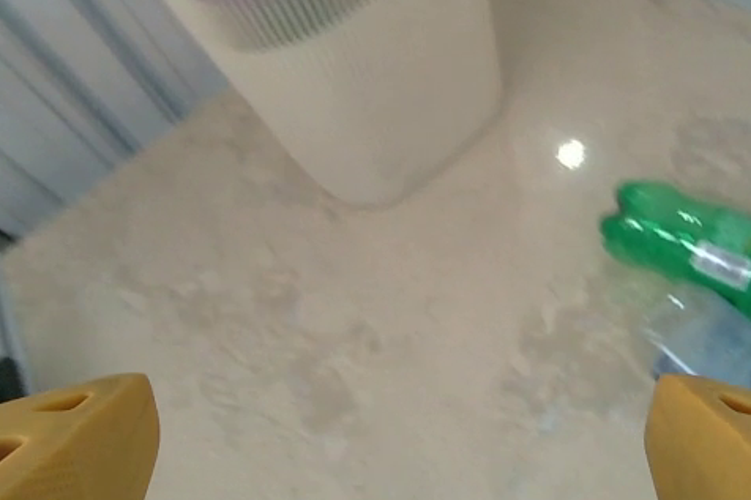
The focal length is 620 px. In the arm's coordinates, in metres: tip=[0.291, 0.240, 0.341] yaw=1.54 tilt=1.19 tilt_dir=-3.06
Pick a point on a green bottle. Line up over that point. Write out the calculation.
Green bottle: at (715, 254)
Spot straight below the gripper: below the image
Offset right in the image ≈ 0.123 m
Offset up in the image ≈ 0.177 m
Image right, in the arm's axes = (cos(yaw), sin(yaw)) = (cos(1.54), sin(1.54)) = (0.031, 1.000)
Image up, in the arm's axes = (-sin(yaw), cos(yaw)) = (-1.000, 0.031)
Move = offset right · image right + offset up · image up = 0.123 · (0.031, 1.000) + 0.177 · (-1.000, 0.031) = (-0.173, 0.128) m
Target = tip + move = (0.291, 0.240) + (-0.173, 0.128) = (0.118, 0.368) m
Length of the move = √((-0.173)² + 0.128²) = 0.215 m
Lined up before the move (within 0.02 m)? 0.215 ≥ 0.02, so no
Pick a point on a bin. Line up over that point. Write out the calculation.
Bin: at (352, 41)
Spot straight below the gripper: below the image
Offset right in the image ≈ -0.077 m
Offset up in the image ≈ 0.307 m
Image right, in the arm's axes = (cos(yaw), sin(yaw)) = (cos(1.54), sin(1.54)) = (0.031, 1.000)
Image up, in the arm's axes = (-sin(yaw), cos(yaw)) = (-1.000, 0.031)
Move = offset right · image right + offset up · image up = -0.077 · (0.031, 1.000) + 0.307 · (-1.000, 0.031) = (-0.309, -0.067) m
Target = tip + move = (0.291, 0.240) + (-0.309, -0.067) = (-0.018, 0.173) m
Length of the move = √((-0.309)² + (-0.067)²) = 0.316 m
Lined up before the move (within 0.02 m)? 0.316 ≥ 0.02, so no
